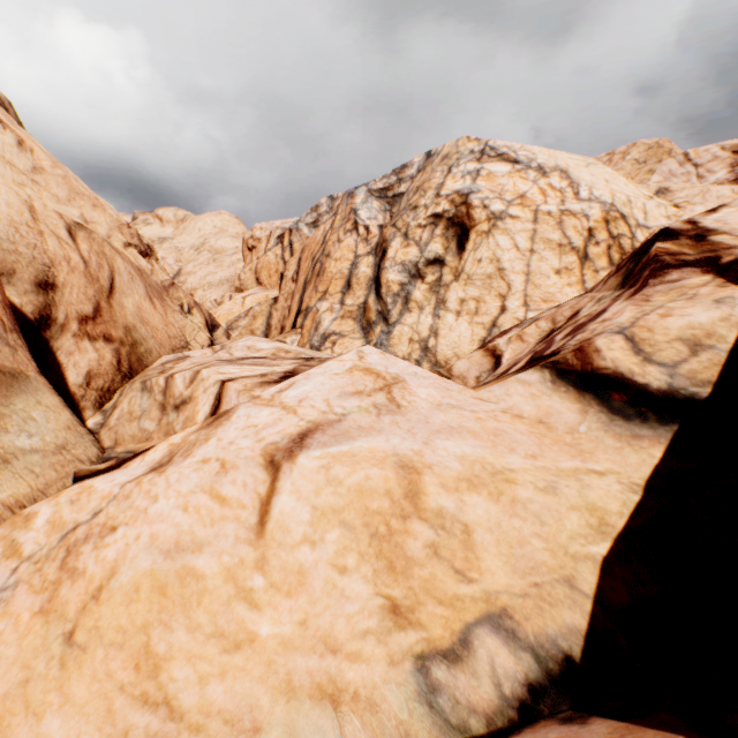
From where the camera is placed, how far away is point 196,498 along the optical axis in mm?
3727

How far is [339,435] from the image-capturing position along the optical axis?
4246 millimetres

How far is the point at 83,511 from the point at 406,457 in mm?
3734

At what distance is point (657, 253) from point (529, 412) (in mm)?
3289

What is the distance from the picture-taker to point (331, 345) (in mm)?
16719

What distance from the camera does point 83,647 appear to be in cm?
312

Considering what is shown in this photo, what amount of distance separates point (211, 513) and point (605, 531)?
146 inches

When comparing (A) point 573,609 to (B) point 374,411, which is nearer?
(A) point 573,609

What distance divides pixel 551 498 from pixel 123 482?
15.5 ft

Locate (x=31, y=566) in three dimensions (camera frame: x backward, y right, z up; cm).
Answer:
(-392, -358, -210)

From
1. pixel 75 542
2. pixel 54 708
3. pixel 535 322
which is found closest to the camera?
pixel 54 708

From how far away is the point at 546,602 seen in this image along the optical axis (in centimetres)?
305

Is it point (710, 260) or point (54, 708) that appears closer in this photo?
point (54, 708)

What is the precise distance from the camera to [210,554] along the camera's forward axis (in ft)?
11.3

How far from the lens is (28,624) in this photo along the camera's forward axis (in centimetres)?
344

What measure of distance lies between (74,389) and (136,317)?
2.66 metres

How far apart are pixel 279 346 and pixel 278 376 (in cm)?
352

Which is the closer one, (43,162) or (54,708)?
(54,708)

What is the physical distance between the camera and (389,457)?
12.9ft

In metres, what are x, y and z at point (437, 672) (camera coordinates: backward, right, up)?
(-2.84, 0.53, -2.34)

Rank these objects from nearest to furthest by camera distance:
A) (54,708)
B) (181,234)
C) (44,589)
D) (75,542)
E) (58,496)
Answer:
1. (54,708)
2. (44,589)
3. (75,542)
4. (58,496)
5. (181,234)

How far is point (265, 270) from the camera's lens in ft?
118

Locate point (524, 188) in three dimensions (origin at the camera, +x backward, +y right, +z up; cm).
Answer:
(-1491, 627, 729)
